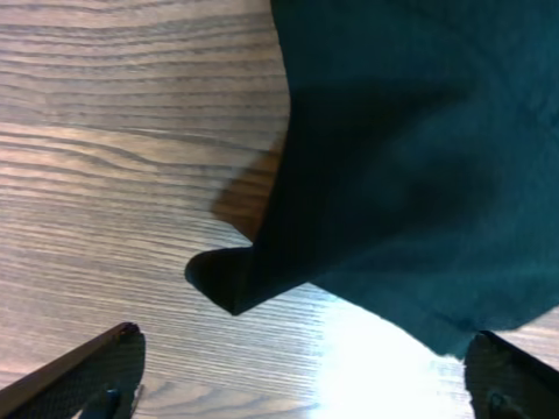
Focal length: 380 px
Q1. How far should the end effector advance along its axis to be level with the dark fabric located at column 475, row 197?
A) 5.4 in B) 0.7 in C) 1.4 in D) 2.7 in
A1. D) 2.7 in

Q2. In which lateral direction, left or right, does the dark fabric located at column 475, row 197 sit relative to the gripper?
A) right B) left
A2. A) right

